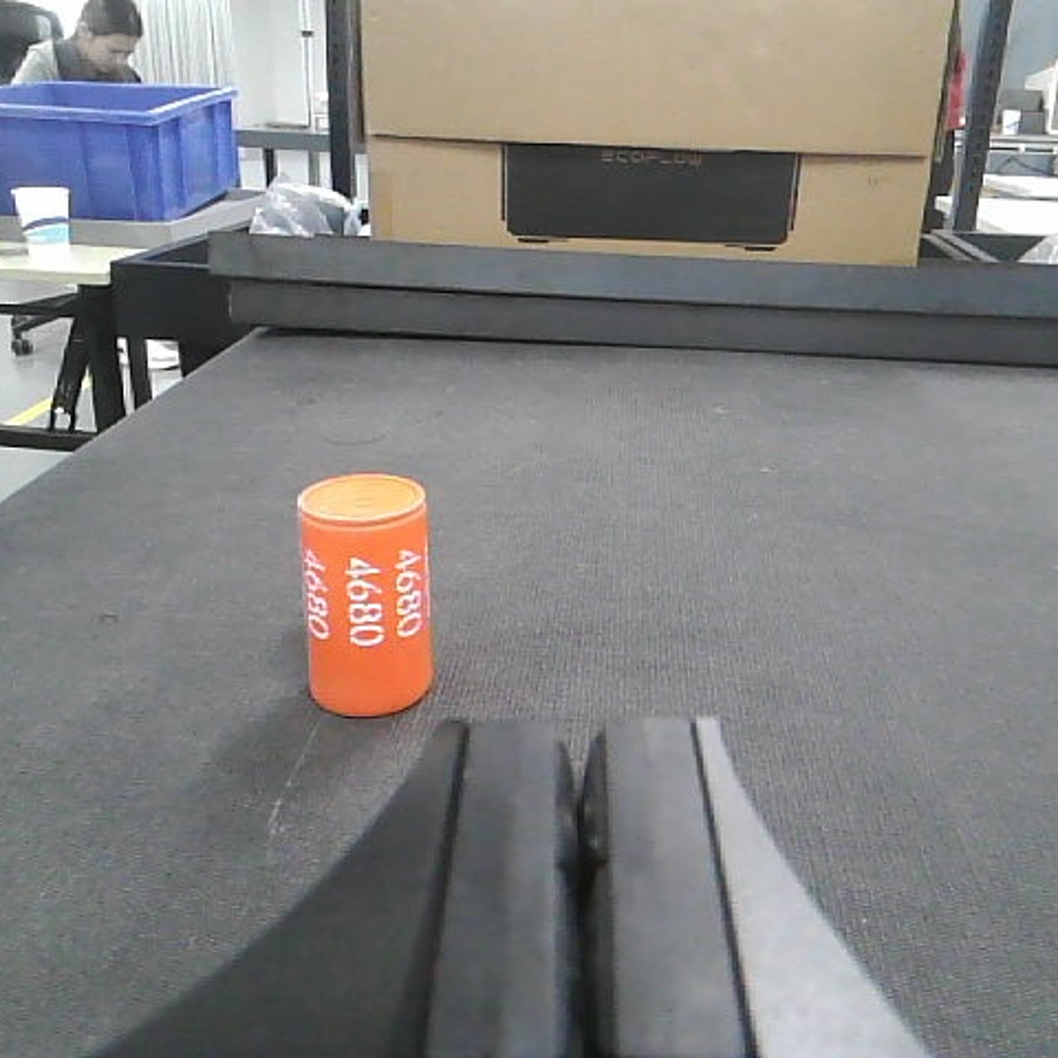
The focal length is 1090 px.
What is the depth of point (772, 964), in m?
0.076
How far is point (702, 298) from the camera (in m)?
0.908
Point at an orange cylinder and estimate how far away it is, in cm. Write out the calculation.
Location: (366, 598)
Edge pixels: (360, 474), (376, 716)
Apparent size = √((376 - 360)² + (716 - 474)²) = 243 px
Physical size ≈ 9.0 cm
Depth = focal length × physical size / apparent size = 1090 × 9.0 / 243 = 40.4 cm
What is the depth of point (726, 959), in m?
0.077
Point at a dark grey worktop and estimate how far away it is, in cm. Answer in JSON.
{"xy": [937, 574], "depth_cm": 53.8}
